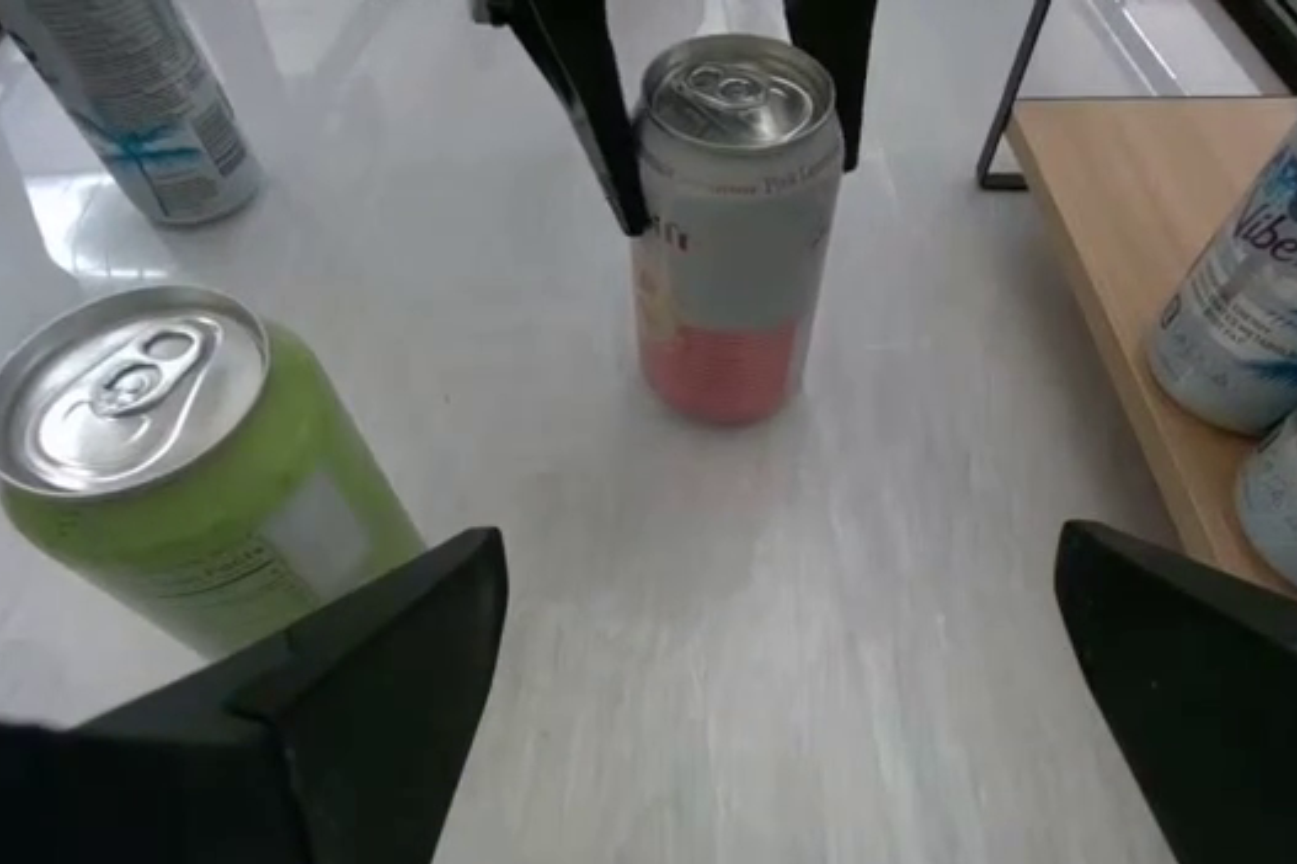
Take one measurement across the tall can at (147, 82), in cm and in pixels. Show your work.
Physical span: about 5.6 cm
Edges: (82, 130), (195, 47)
Span in pixels = sqrt((195 - 82)^2 + (130 - 47)^2) = 140 px
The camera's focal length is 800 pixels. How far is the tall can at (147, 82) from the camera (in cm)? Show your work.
Distance = focal length * physical span / span in pixels = 800 * 5.6 / 140 = 32.0 cm
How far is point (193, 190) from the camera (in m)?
0.347
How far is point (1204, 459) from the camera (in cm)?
25.3
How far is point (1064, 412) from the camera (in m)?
0.321
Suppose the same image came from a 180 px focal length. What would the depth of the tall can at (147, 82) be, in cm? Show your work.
Distance = focal length * physical span / span in pixels = 180 * 5.6 / 140 = 7.2 cm
